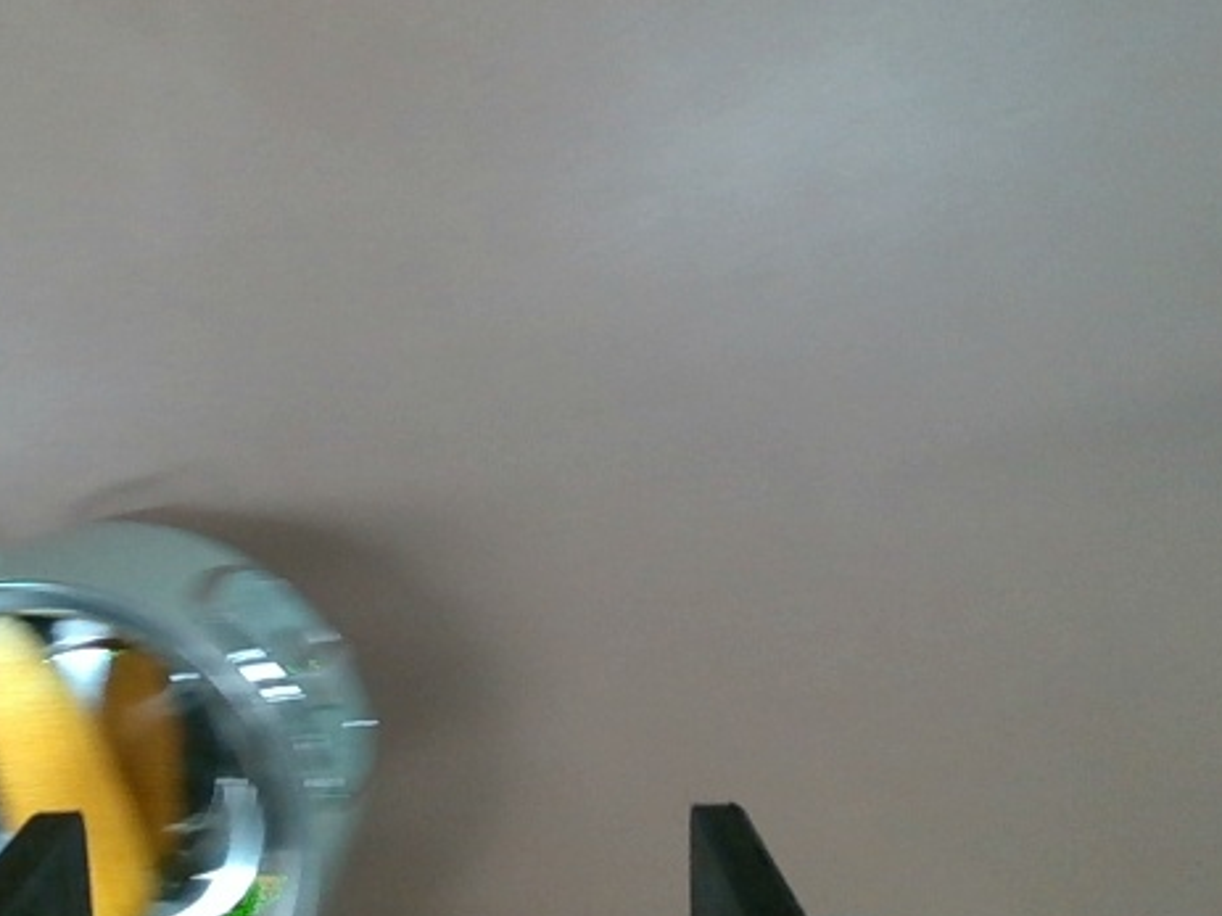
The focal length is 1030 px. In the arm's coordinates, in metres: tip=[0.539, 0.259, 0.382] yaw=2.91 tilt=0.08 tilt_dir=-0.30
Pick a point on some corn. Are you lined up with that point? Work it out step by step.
Corn: at (43, 748)
Going straight down, the gripper lands at: (493, 480)
Offset right in the image ~ -0.186 m
Offset up in the image ~ -0.093 m
Image right, in the arm's axes = (cos(yaw), sin(yaw)) = (cos(2.91), sin(2.91)) = (-0.973, 0.230)
Image up, in the arm's axes = (-sin(yaw), cos(yaw)) = (-0.230, -0.973)
Move = offset right * image right + offset up * image up = -0.186 * (-0.973, 0.230) + (-0.093) * (-0.230, -0.973) = (0.202, 0.048) m
Goal = tip + move = (0.539, 0.259) + (0.202, 0.048) = (0.741, 0.307) m
Length of the move = sqrt(0.202**2 + 0.048**2) = 0.208 m
Lined up (within 0.02 m)? 0.208 >= 0.02, so no
